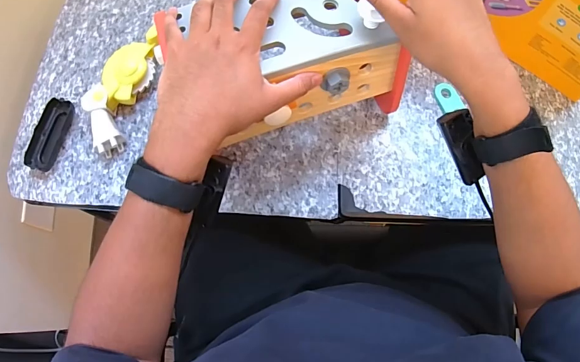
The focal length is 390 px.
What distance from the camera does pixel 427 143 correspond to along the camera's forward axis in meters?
0.481

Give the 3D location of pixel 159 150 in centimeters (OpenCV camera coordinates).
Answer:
(-10.1, -2.3, 28.7)

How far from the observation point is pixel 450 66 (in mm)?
269

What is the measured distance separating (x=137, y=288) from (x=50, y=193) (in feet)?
0.891

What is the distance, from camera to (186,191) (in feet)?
0.978

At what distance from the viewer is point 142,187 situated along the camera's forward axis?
0.946 ft

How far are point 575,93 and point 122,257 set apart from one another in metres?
0.662

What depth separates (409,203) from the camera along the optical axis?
46.1 centimetres

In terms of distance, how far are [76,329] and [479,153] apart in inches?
15.46

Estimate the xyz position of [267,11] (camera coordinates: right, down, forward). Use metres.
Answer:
(-0.020, -0.157, 0.334)

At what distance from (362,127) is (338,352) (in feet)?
1.000

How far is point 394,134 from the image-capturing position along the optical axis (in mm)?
486

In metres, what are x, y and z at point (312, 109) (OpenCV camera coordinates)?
(0.025, -0.078, 0.416)

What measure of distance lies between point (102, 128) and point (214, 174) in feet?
0.716

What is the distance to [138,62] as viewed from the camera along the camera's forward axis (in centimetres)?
47.6

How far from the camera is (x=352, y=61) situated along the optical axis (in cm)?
36.6

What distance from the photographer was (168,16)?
1.121 ft
